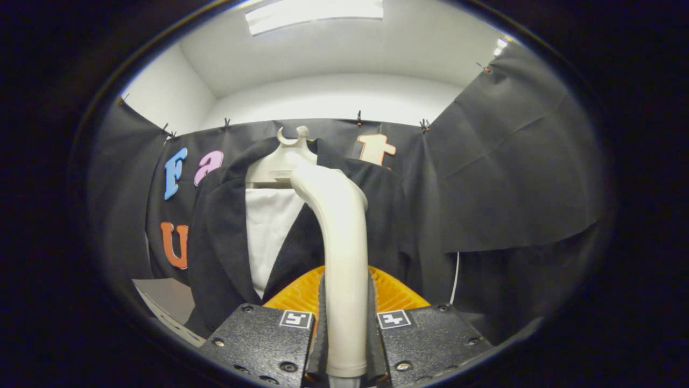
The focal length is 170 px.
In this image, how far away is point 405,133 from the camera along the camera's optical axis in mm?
858

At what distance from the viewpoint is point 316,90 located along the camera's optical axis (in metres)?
1.182

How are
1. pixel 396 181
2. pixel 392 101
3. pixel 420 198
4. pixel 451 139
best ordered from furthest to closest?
pixel 392 101 → pixel 420 198 → pixel 451 139 → pixel 396 181

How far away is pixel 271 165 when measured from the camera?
0.262 metres

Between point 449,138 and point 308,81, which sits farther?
point 308,81

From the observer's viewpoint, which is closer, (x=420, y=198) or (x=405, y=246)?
(x=405, y=246)

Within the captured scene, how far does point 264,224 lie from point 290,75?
1906 millimetres

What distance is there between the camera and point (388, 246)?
0.213 metres

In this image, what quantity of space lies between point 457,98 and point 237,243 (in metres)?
0.937

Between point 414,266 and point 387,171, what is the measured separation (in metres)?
0.177

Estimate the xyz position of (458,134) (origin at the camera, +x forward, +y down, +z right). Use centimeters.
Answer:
(57.9, -29.8, 45.9)

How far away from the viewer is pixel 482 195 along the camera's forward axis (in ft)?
1.519

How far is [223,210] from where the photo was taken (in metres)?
0.203

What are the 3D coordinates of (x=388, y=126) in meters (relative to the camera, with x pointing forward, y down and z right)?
(0.860, -0.432, 0.216)

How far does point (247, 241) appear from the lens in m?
0.202

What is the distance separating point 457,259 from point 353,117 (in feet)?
3.273

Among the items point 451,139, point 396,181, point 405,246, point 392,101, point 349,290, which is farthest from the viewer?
point 392,101

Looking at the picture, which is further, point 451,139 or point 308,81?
point 308,81

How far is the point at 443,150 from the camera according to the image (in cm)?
69.5

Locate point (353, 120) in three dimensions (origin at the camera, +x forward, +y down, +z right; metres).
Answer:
(0.855, -0.464, 0.022)

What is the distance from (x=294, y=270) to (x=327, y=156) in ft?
0.646

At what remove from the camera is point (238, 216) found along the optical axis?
0.209 m

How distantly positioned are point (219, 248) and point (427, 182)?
2.738 feet
